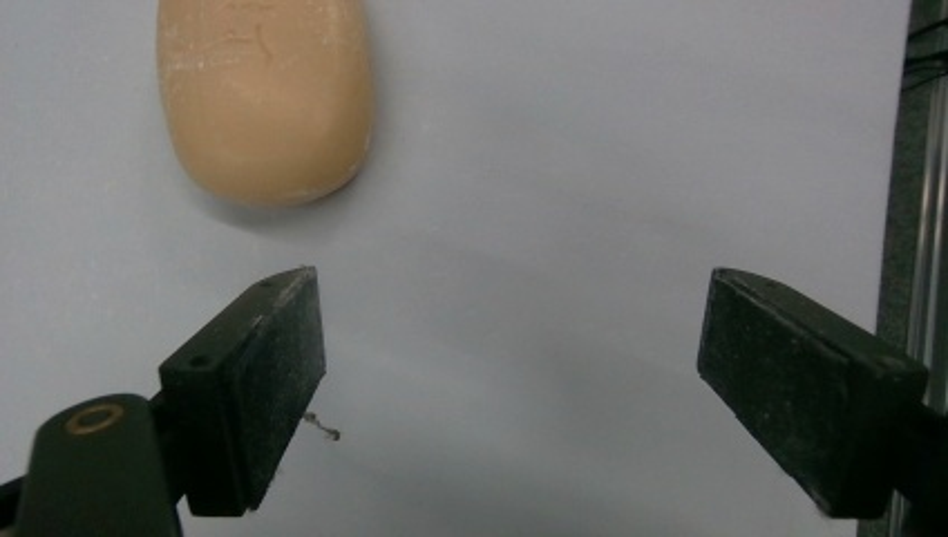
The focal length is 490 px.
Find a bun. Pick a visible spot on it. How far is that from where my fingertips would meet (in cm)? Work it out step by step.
Where the fingertips would meet: at (511, 296), depth ≈ 11.2 cm
Bun: at (267, 95), depth ≈ 12.2 cm
Forward = object depth - fingertip depth = 12.2 - 11.2 = 1.0 cm
Right of the fingertips ≈ -6.1 cm
Down from the fingertips ≈ -5.0 cm
Straight-line distance = √(forward² + right² + down²) = √(1.0² + (-6.1)² + (-5.0)²) = 8.0 cm
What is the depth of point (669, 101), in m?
0.15
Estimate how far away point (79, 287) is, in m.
0.14
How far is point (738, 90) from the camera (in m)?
0.15
